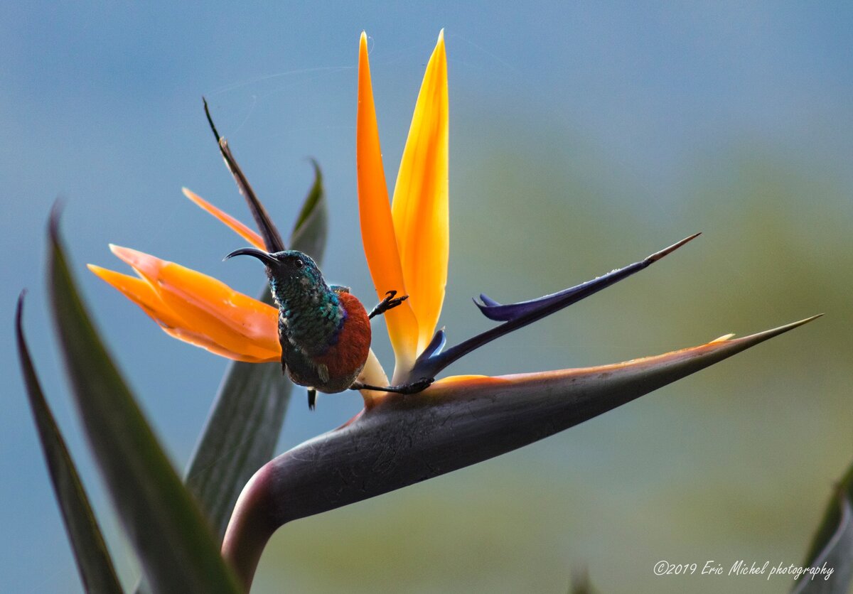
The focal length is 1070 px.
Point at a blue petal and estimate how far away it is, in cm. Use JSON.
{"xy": [524, 315], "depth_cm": 32.8}
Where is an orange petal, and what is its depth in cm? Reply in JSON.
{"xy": [381, 221], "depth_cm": 32.5}
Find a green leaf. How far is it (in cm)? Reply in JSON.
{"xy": [250, 401], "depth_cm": 41.8}
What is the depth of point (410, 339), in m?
0.345
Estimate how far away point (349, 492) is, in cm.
31.8
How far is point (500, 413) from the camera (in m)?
0.321
